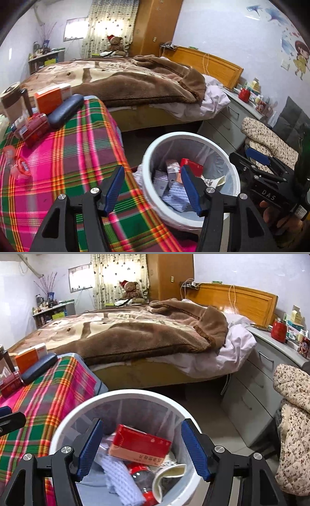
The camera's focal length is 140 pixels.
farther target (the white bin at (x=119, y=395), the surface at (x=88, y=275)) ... surface at (x=88, y=275)
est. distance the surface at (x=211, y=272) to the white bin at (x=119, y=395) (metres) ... 1.802
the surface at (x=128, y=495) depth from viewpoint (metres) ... 0.152
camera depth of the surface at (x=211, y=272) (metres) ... 1.244
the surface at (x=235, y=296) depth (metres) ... 0.946
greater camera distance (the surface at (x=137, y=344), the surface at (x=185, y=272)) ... surface at (x=185, y=272)
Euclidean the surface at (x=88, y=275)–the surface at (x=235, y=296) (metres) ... 2.424
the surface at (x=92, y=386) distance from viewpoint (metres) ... 0.451
